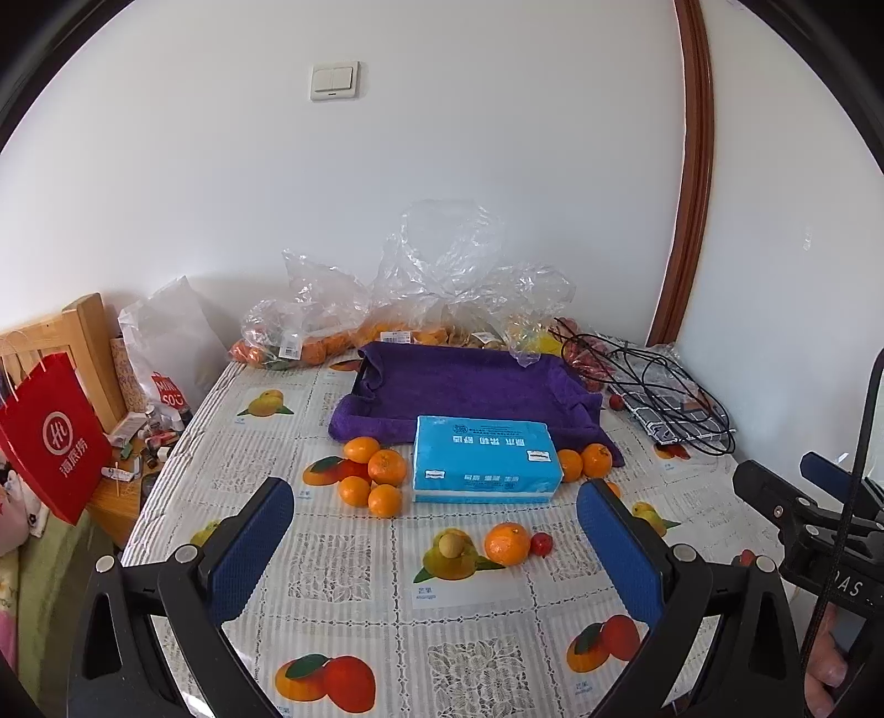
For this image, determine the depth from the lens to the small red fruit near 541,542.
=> 29.9 centimeters
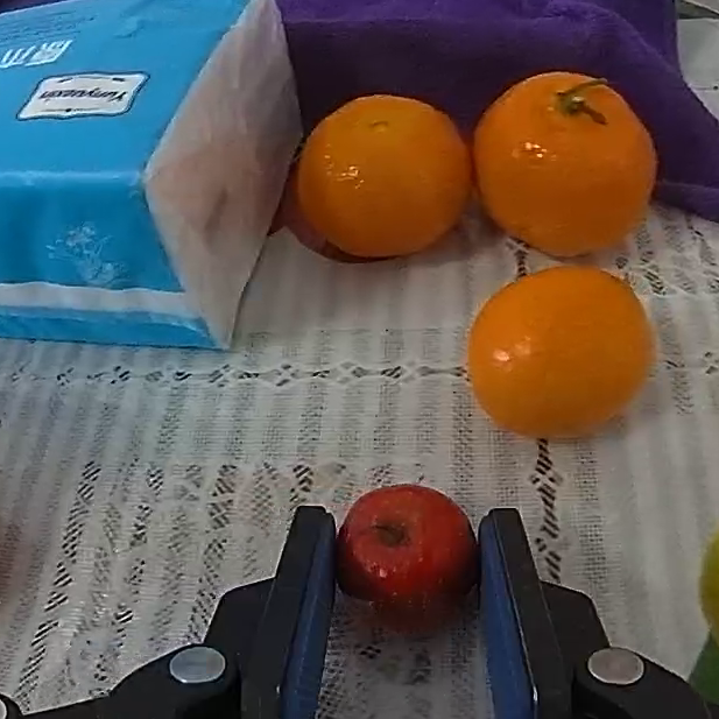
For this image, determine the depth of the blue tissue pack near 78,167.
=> 11.9 centimeters
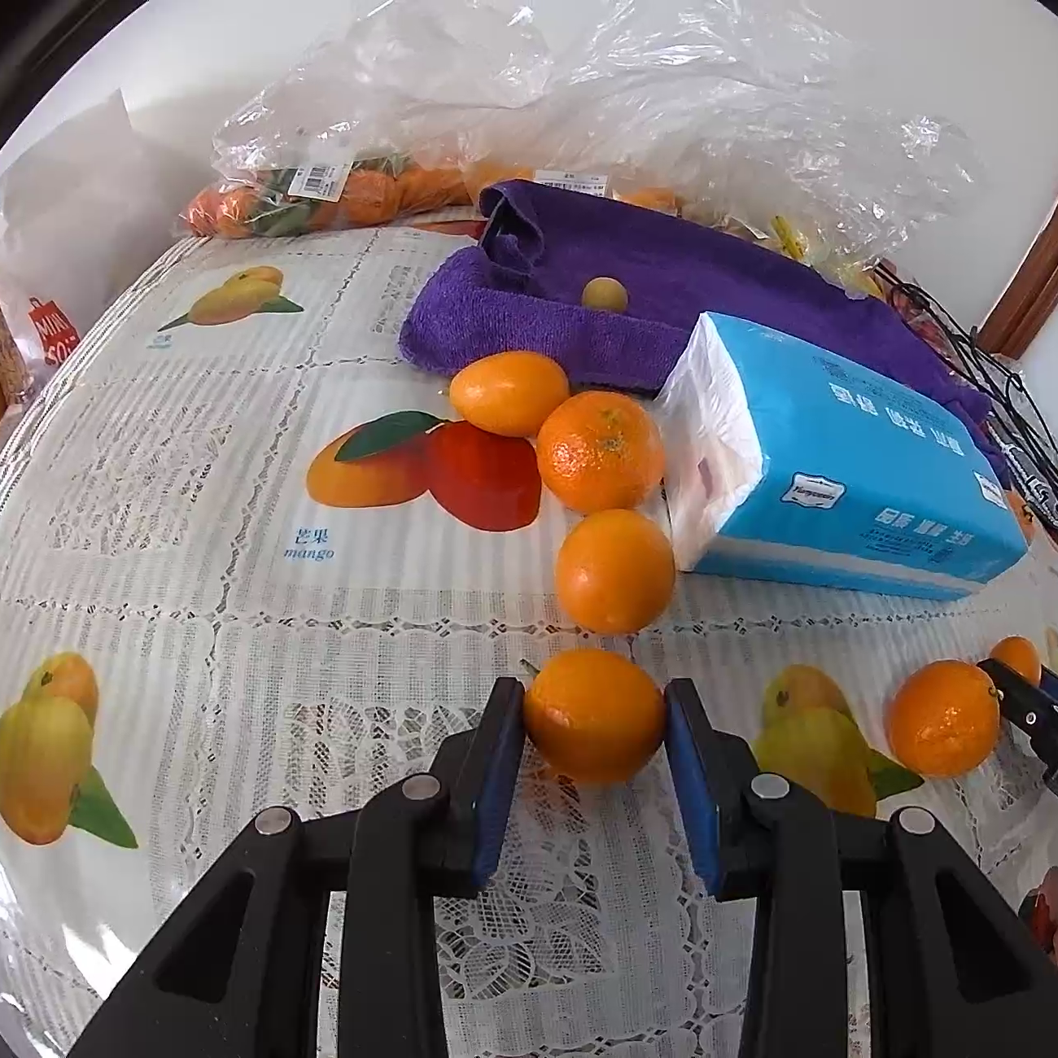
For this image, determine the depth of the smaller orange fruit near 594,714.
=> 10.2 centimeters
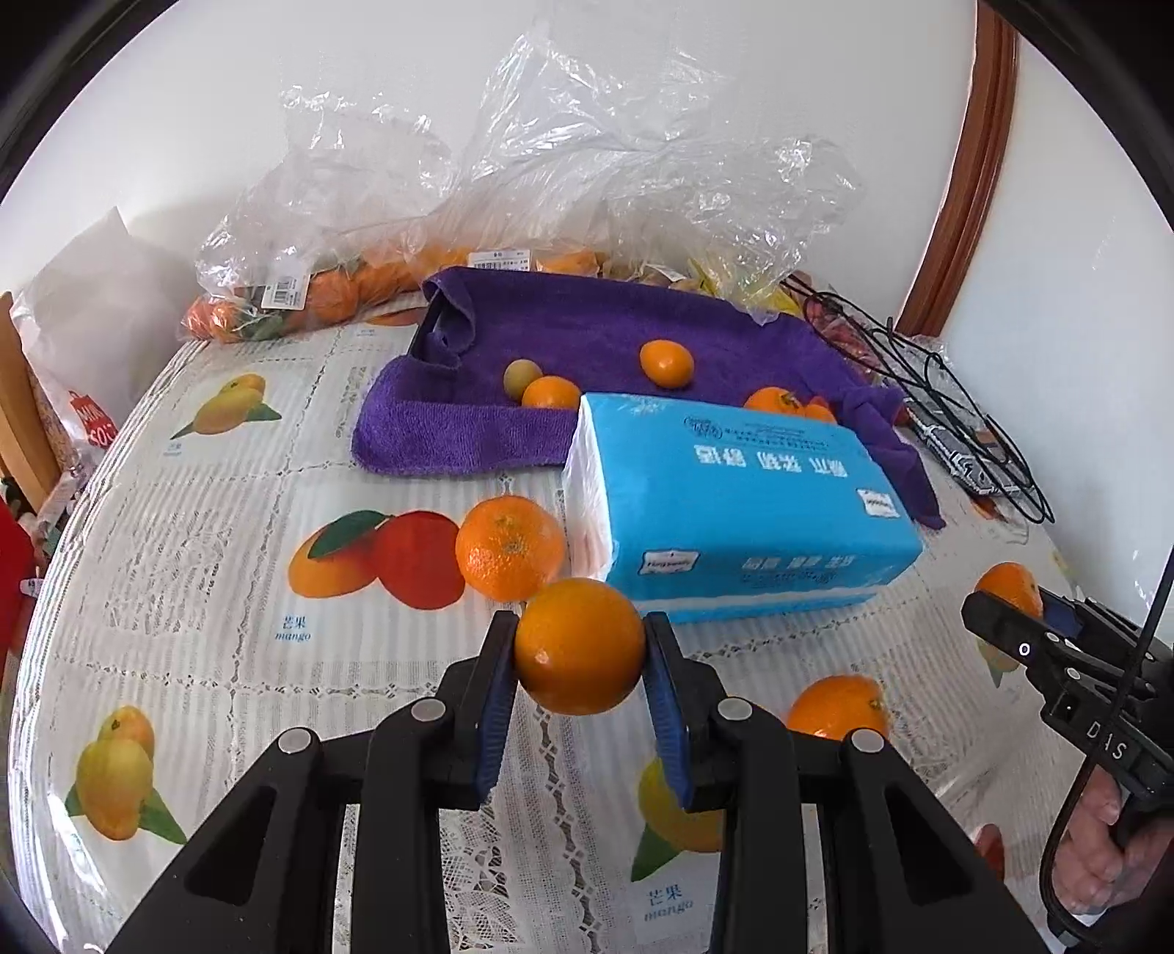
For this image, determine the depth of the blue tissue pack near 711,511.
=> 14.9 centimeters
